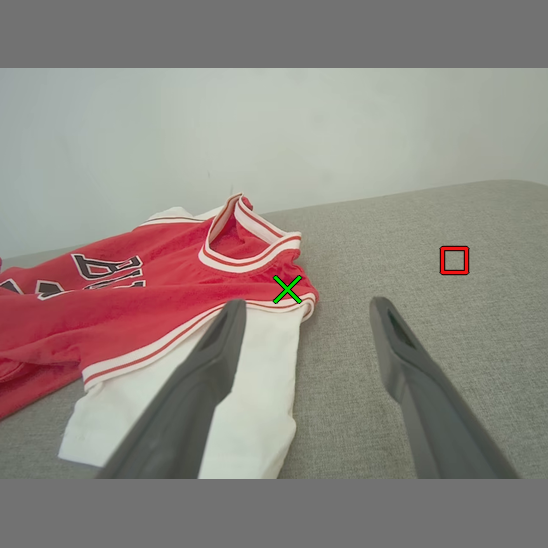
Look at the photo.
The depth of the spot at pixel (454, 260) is 25.0 centimetres.
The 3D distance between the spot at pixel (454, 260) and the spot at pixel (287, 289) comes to 14.9 centimetres.
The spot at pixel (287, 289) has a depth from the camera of 22.7 centimetres.
